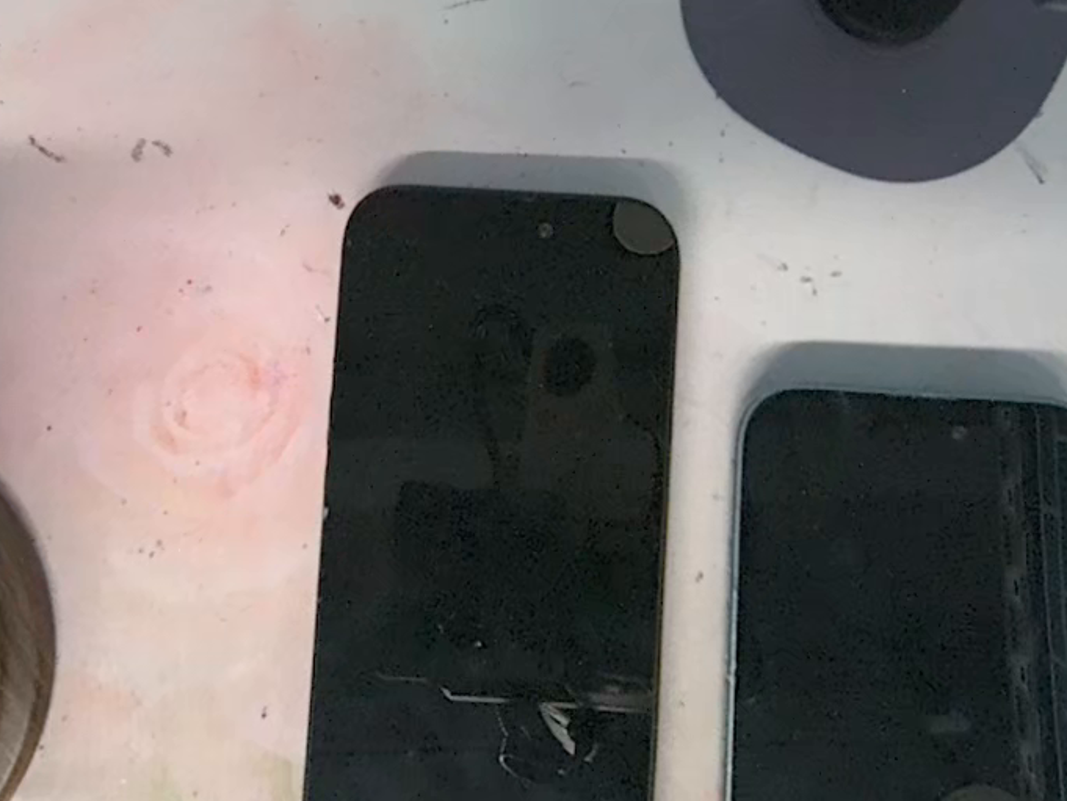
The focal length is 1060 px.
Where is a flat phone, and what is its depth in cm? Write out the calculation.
Location: (480, 587)
Endpoints: (318, 572), (662, 591)
Apparent size = √((662 − 318)² + (591 − 572)²) = 345 px
True size ≈ 7.2 cm
Depth = focal length × true size / apparent size = 1060 × 7.2 / 345 = 22.1 cm
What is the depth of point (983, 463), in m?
0.214
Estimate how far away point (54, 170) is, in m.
0.248
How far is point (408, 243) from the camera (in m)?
0.231
